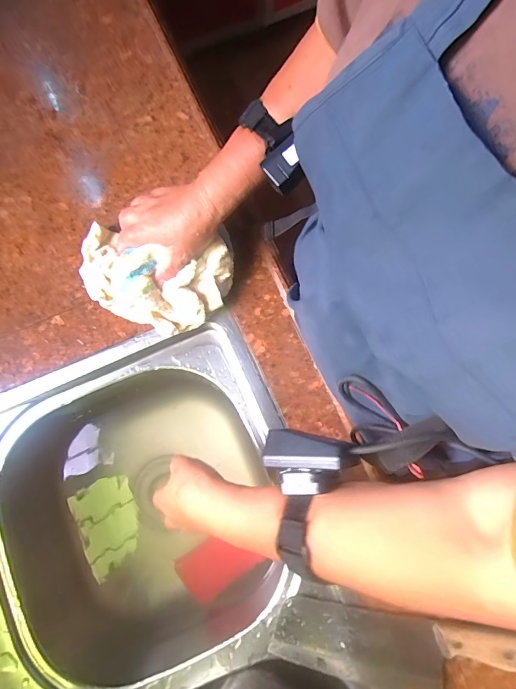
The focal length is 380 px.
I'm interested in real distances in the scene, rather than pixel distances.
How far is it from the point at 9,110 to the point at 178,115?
0.755ft

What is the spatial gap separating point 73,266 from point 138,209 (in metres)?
0.127

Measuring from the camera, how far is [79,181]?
1.655 feet

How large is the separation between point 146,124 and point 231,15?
99.8cm

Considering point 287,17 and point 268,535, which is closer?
point 268,535

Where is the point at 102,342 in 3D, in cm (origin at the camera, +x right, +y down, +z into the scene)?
(-19.0, -0.3, 46.8)

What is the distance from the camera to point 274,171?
34.1cm

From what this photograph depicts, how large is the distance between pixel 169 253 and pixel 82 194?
0.560 ft

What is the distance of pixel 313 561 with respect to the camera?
0.847ft

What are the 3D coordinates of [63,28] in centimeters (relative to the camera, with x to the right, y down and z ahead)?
(-27.8, -45.2, 54.9)

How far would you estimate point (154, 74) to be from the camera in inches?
21.40

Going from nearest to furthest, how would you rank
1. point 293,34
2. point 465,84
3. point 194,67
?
point 465,84 < point 194,67 < point 293,34

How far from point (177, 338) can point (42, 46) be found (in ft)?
1.503

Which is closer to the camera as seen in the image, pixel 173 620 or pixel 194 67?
pixel 173 620

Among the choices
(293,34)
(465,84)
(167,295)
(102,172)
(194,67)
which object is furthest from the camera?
(293,34)

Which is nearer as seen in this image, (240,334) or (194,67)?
(240,334)

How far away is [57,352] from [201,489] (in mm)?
261

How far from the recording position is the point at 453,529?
21.8 centimetres

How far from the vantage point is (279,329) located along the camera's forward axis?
1.559 ft

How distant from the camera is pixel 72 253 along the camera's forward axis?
1.610ft

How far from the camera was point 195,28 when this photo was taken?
115.8cm

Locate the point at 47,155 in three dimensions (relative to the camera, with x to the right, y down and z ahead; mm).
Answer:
(-282, -253, 513)

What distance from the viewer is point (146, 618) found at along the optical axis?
0.539 m
